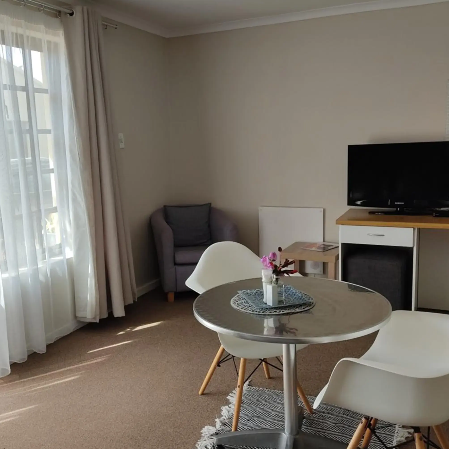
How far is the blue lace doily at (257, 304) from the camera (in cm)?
225.4
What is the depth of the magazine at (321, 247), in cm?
449.6
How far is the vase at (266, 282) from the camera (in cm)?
222.5
